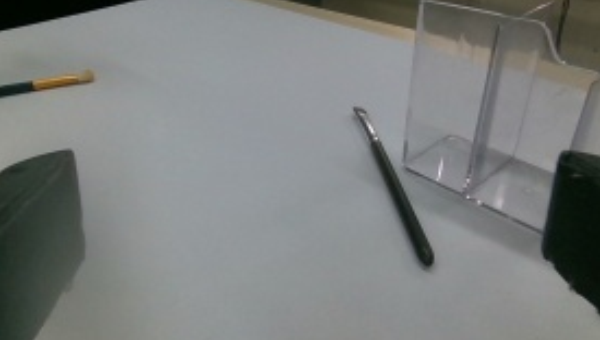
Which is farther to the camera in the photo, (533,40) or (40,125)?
(40,125)

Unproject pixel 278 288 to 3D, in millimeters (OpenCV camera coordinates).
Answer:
(-10, 50, 206)

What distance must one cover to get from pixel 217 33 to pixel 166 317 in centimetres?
37.3

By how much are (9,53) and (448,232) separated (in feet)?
1.48

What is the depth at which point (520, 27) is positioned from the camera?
202 millimetres

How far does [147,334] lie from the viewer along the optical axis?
7.31 inches

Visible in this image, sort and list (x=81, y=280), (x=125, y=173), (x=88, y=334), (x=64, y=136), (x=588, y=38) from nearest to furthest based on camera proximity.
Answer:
(x=88, y=334)
(x=81, y=280)
(x=588, y=38)
(x=125, y=173)
(x=64, y=136)

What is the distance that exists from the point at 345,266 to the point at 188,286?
0.229 feet

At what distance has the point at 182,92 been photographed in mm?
376

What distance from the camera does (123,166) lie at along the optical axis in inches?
11.18

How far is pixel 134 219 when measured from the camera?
0.24m

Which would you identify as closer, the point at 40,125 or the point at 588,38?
the point at 588,38

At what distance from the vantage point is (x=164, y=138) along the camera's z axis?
0.31 metres

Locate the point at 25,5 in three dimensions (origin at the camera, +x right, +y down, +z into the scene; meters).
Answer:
(-0.476, -0.285, 0.768)

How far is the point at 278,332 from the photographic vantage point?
189mm

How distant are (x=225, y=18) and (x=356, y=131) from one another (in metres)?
0.30

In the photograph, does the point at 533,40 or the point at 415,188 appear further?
the point at 415,188

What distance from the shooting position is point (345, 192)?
26.4cm

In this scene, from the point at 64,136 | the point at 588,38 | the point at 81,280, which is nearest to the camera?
the point at 81,280

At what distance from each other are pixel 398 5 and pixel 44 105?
1513 millimetres

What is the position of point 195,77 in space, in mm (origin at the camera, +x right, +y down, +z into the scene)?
(-91, -80, 402)

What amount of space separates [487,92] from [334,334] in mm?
130

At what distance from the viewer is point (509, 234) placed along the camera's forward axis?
0.24m
